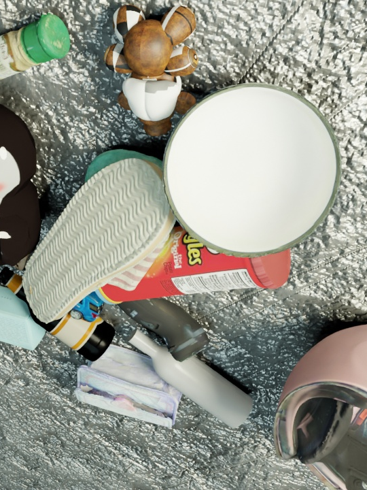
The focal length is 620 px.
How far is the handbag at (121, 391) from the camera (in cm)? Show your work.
Opposite edges: (78, 368), (180, 399)
Actual span across the view ≈ 16.4 cm
Span in the image = sqrt((180 - 78)^2 + (399 - 368)^2) = 107 px
Distance from the camera = focal length * actual span / span in the image = 620 * 16.4 / 107 = 95.0 cm
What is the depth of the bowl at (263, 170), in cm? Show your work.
Opposite edges: (163, 166), (340, 166)
Actual span across the view ≈ 16.4 cm
Span in the image = 340 - 163 = 177 px
Distance from the camera = focal length * actual span / span in the image = 620 * 16.4 / 177 = 57.4 cm
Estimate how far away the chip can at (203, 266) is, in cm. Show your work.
Opposite edges: (96, 291), (289, 273)
Actual span across the view ≈ 21.8 cm
Span in the image = sqrt((289 - 96)^2 + (291 - 273)^2) = 194 px
Distance from the camera = focal length * actual span / span in the image = 620 * 21.8 / 194 = 69.7 cm
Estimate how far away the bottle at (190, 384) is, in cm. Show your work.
Opposite edges: (132, 335), (247, 416)
Actual span across the view ≈ 19.7 cm
Span in the image = sqrt((247 - 132)^2 + (416 - 335)^2) = 141 px
Distance from the camera = focal length * actual span / span in the image = 620 * 19.7 / 141 = 86.6 cm
